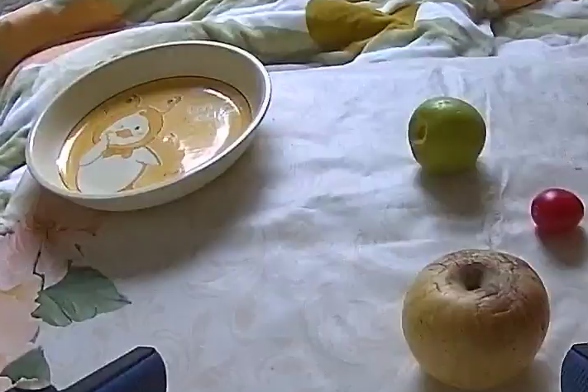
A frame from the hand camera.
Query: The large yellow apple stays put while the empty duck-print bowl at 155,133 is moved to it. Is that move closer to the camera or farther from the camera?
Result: closer
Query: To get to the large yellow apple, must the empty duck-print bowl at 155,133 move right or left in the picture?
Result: right
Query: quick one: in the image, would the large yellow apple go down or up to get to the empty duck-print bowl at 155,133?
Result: up
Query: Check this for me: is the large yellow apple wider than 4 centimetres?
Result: Yes.
